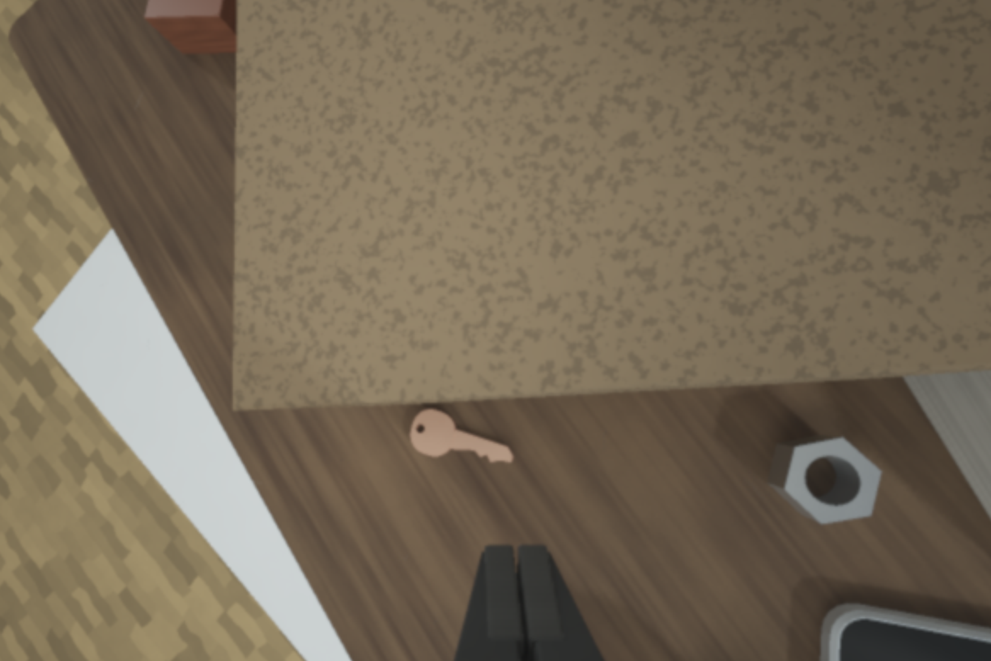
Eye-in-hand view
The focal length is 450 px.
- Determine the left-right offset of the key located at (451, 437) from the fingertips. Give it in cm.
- 1.9 cm to the left.
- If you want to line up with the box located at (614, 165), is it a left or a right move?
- Right.
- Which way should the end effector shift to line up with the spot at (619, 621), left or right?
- Right.
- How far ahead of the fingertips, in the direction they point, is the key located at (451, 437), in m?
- 0.077 m.
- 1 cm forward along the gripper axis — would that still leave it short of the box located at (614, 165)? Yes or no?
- Yes.
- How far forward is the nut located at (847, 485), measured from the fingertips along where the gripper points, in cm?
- 4.5 cm.
